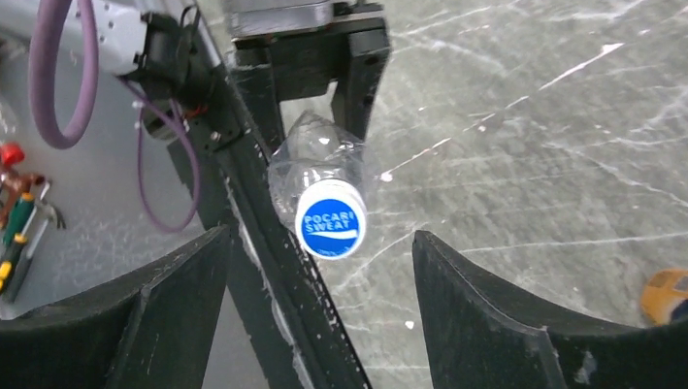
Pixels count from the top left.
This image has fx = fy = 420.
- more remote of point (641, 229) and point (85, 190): point (85, 190)
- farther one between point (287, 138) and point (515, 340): point (287, 138)
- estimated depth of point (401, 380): 48.9 centimeters
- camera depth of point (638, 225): 44.6 centimeters
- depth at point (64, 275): 62.6 centimeters
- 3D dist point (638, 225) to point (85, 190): 73.2 centimeters
